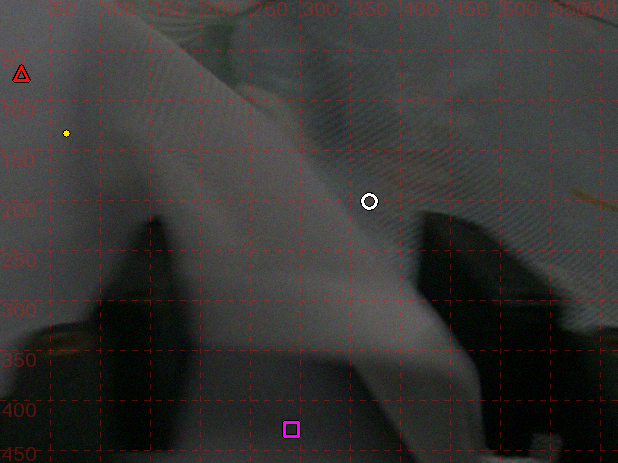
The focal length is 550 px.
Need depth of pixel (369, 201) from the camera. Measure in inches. That's 6.7 inches.
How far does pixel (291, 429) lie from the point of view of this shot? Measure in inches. It's about 4.3 inches away.
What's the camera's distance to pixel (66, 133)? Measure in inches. About 4.9 inches from the camera.
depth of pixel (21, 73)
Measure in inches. That's 5.4 inches.
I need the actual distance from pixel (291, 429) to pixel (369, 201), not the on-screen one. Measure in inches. The distance is about 3.2 inches.
